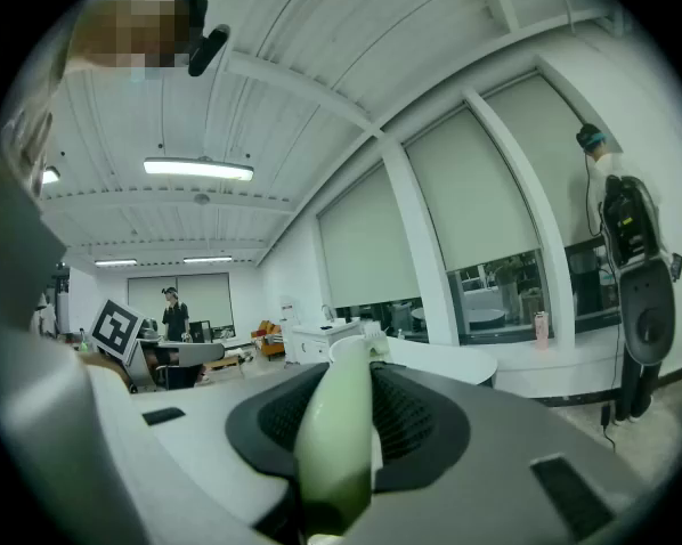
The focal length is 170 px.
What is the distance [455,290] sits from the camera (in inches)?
57.89

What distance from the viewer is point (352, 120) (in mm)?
1341

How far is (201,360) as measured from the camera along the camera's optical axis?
0.638 feet

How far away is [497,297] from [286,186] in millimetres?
3013

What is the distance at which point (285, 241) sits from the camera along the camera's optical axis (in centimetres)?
363.8

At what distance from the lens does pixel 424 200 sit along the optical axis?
1447 mm

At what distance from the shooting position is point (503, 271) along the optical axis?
3.989ft

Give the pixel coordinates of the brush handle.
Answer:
[337,444]

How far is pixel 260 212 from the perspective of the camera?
3013mm

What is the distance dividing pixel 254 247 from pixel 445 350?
443.9 centimetres

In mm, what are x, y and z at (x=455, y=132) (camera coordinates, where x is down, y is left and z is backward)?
(-1267, -1011, -1115)

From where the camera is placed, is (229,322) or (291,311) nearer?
(291,311)

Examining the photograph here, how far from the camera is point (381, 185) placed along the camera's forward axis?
1.814 metres

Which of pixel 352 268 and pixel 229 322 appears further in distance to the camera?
pixel 229 322

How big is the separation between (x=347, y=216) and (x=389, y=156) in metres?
0.949

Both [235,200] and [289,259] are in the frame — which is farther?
[289,259]

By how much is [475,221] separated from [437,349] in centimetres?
106.7

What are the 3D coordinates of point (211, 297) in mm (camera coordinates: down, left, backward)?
(758, 4119, -4755)
